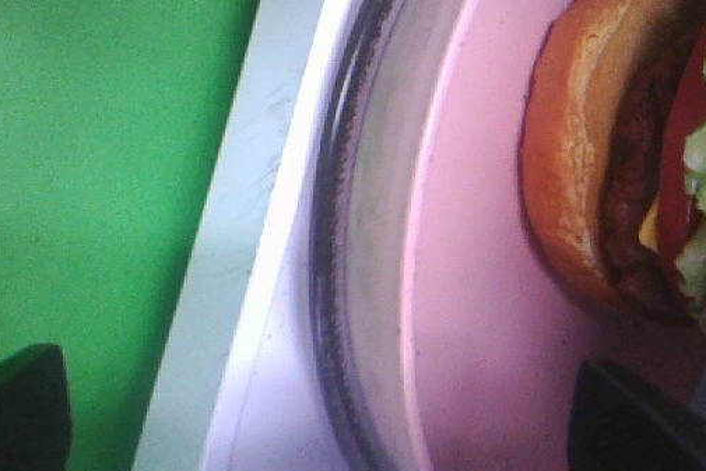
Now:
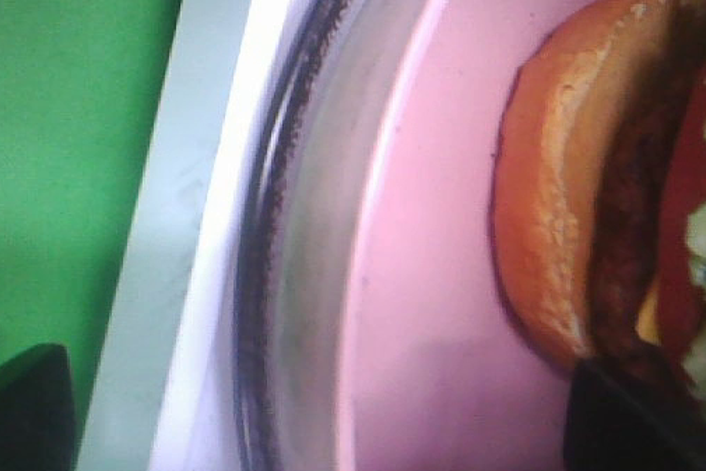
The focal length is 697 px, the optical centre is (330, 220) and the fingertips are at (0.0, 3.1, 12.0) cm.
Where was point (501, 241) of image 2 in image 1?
[528, 171]
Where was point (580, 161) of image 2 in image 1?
[600, 98]
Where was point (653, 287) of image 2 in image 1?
[654, 202]
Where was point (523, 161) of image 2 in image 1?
[551, 99]
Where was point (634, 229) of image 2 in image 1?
[641, 156]
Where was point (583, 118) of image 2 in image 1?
[604, 62]
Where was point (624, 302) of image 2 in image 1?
[629, 216]
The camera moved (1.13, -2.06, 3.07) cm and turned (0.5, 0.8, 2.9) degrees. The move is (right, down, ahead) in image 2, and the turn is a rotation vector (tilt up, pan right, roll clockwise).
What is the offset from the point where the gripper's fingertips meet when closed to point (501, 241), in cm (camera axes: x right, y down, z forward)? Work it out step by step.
In image 1: (528, 171)
Lens distortion: small
Corrected for the turn = (528, 171) rotated by (-0.5, -0.8, -2.9) degrees = (515, 168)
Disparity in y = 168 - 241 = -73 px
Pixels from centre = 168 - 220 = -52 px
Depth = (focal length × move down - pixels from centre × move ahead) / disparity = (697 × (-2.06) - (-52) × 3.07) / (-73) = (-1435.82 - (-159.64)) / (-73) = -1276.18 / (-73) = 17.5 cm
Right of the camera = (x - centre x) × depth / focal length = (501 - 330) × 17.5 / 697 = 4.3 cm
Down from the camera = (y - centre y) × depth / focal length = (241 - 220) × 17.5 / 697 = 0.5 cm
From the fingertips = (right, down, depth) - fingertips = (4.3, 0.5, 17.5) - (0.0, 3.1, 12.0) = (4.3, -2.6, 5.5) cm
Between the fingers? no
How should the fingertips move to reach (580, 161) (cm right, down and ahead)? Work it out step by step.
In image 1: (600, 98)
Lens distortion: small
Corrected for the turn = (600, 98) rotated by (-0.5, -0.8, -2.9) degrees = (582, 92)
Disparity in y = 92 - 161 = -69 px
Pixels from centre = 92 - 220 = -128 px
Depth = (focal length × move down - pixels from centre × move ahead) / disparity = (697 × (-2.06) - (-128) × 3.07) / (-69) = (-1435.82 - (-392.96)) / (-69) = -1042.86 / (-69) = 15.1 cm
Right of the camera = (x - centre x) × depth / focal length = (580 - 330) × 15.1 / 697 = 5.4 cm
Down from the camera = (y - centre y) × depth / focal length = (161 - 220) × 15.1 / 697 = -1.3 cm
From the fingertips = (right, down, depth) - fingertips = (5.4, -1.3, 15.1) - (0.0, 3.1, 12.0) = (5.4, -4.4, 3.1) cm
Between the fingers? no
